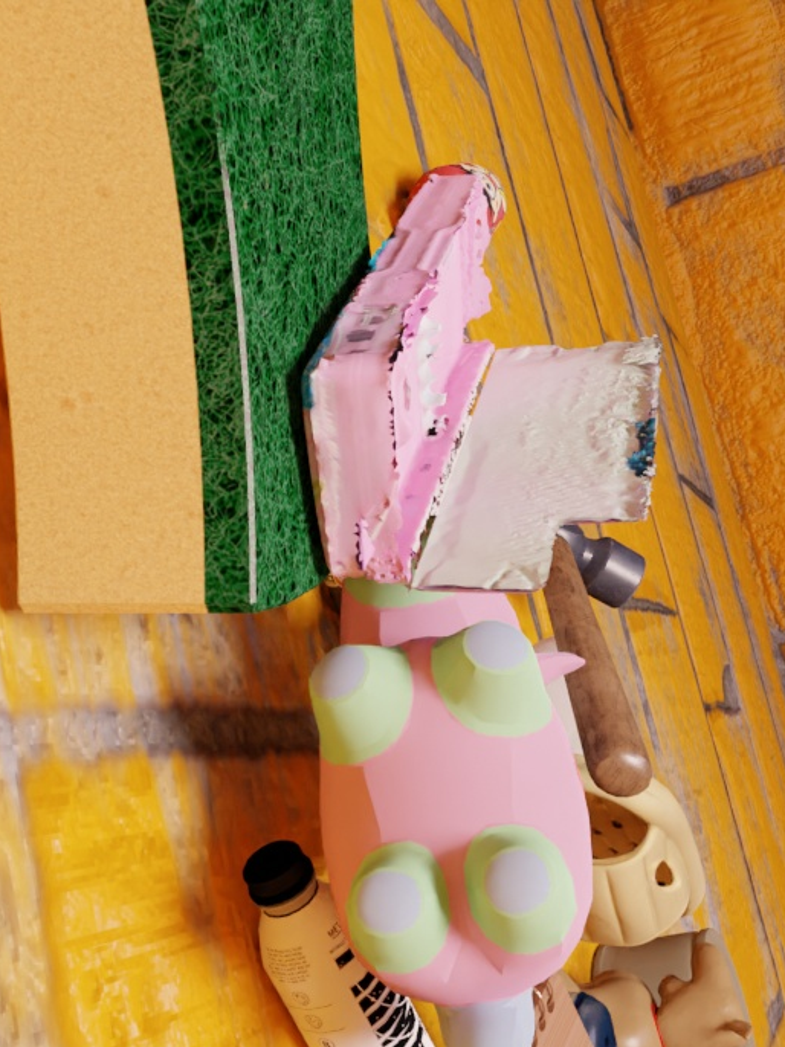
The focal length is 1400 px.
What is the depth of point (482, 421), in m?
0.481
